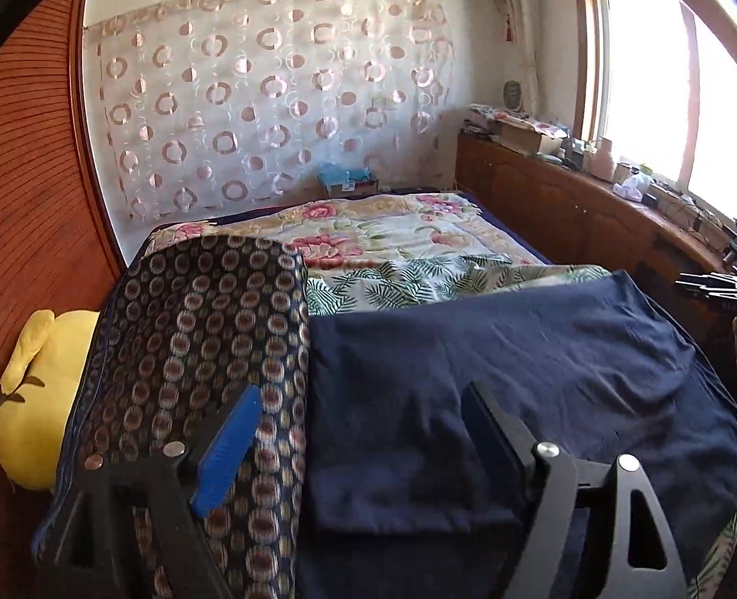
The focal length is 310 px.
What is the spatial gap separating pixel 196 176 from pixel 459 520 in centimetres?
199.4

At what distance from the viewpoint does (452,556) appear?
13.9cm

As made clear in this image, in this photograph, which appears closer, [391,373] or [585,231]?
[391,373]

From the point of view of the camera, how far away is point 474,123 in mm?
1800

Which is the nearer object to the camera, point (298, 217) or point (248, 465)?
point (248, 465)

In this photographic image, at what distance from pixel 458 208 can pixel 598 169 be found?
2.937ft

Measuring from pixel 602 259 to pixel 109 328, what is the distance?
164.8cm

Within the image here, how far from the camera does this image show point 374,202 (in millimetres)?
1316

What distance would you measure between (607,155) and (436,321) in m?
1.675

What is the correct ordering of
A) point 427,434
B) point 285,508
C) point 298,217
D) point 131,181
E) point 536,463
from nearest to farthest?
point 536,463 < point 285,508 < point 427,434 < point 298,217 < point 131,181

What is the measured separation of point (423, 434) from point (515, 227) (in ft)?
5.866

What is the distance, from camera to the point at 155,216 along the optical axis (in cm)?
160.1

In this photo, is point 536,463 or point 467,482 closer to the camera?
point 536,463

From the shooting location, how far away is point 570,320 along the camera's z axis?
305 mm

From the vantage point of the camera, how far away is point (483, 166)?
181.8 cm

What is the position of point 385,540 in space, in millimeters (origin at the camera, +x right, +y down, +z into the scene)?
(12, 146, 148)

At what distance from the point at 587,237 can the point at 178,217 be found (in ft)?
7.593

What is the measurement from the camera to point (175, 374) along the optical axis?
0.168 m

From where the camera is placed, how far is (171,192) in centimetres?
156.1

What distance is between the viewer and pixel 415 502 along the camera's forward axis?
0.168 m

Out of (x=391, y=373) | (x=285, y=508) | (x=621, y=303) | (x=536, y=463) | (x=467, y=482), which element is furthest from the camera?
(x=621, y=303)

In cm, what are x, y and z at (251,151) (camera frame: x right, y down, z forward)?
(-68.3, -88.5, 160.9)

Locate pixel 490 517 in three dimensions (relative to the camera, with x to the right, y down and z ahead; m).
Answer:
(0.082, 0.144, 0.158)
